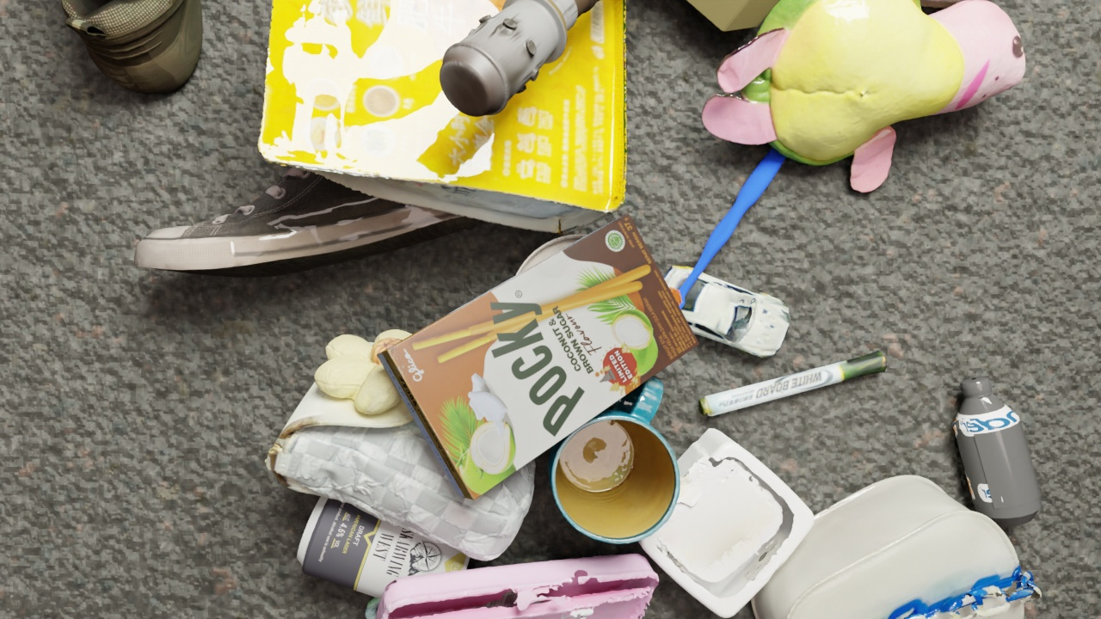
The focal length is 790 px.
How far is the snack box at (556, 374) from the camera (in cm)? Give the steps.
Opposite edges: (420, 427), (666, 283)
Physical size ≈ 18.3 cm
Size in the image = √((666 - 420)² + (427 - 283)²) = 285 px
Distance = focal length · physical size / size in the image = 790 · 18.3 / 285 = 50.7 cm
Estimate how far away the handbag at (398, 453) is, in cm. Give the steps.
Opposite edges: (302, 398), (522, 523)
Physical size ≈ 17.3 cm
Size in the image = √((522 - 302)² + (523 - 398)²) = 253 px
Distance = focal length · physical size / size in the image = 790 · 17.3 / 253 = 54.0 cm
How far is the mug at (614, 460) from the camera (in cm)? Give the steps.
Opposite edges: (638, 388), (637, 542)
Physical size ≈ 10.9 cm
Size in the image = √((638 - 637)² + (542 - 388)²) = 154 px
Distance = focal length · physical size / size in the image = 790 · 10.9 / 154 = 55.9 cm
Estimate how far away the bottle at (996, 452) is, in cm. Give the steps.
Opposite edges: (973, 378), (1013, 526)
Physical size ≈ 11.7 cm
Size in the image = √((1013 - 973)² + (526 - 378)²) = 153 px
Distance = focal length · physical size / size in the image = 790 · 11.7 / 153 = 60.4 cm
